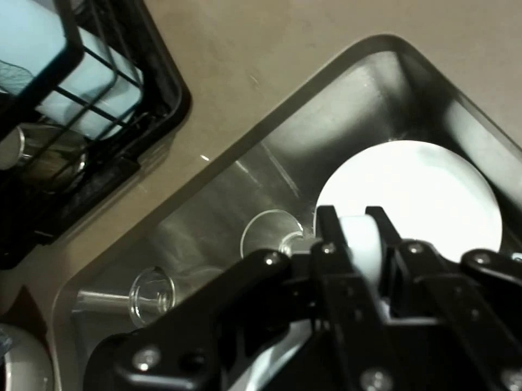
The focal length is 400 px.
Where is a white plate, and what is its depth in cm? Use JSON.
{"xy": [414, 190], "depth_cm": 39.1}
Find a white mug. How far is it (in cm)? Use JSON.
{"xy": [362, 244], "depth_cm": 14.2}
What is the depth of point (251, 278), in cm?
11.0
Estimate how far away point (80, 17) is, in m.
0.476
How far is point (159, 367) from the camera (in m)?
0.080
